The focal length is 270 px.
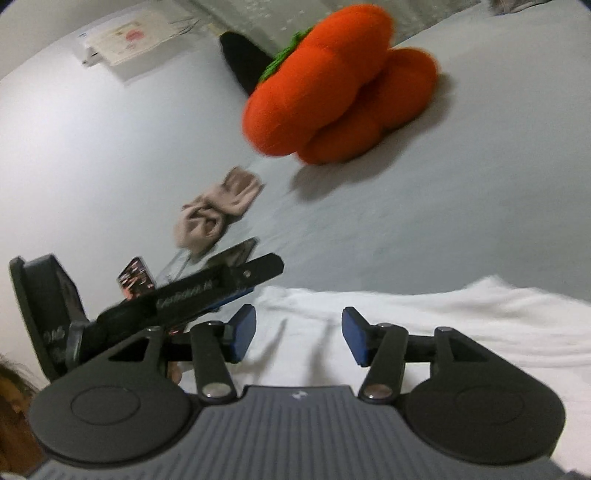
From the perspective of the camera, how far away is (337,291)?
294mm

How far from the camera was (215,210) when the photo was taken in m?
0.82

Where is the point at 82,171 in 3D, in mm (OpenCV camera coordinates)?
(-1389, -478, 1324)

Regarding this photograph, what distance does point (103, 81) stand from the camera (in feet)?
4.72

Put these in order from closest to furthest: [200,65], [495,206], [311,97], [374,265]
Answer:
[495,206] → [374,265] → [311,97] → [200,65]

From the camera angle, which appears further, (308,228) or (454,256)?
(308,228)

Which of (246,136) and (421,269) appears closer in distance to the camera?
(421,269)

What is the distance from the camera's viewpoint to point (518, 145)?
21.4 cm

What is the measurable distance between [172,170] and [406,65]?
5.765 feet

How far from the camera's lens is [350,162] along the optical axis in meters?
0.49

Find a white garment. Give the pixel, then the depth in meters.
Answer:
(425, 325), 0.186 meters

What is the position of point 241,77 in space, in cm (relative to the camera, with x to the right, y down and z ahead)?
(-53.0, -155.1, 217.2)

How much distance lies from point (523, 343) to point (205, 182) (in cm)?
205.4

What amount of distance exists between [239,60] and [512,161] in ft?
8.47

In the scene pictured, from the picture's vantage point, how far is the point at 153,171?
1.67 m

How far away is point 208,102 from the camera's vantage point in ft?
6.71

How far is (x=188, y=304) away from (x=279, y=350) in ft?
0.51

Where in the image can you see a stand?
[231, 254]

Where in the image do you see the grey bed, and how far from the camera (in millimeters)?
[462, 185], 251 millimeters

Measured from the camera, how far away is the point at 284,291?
0.36 meters
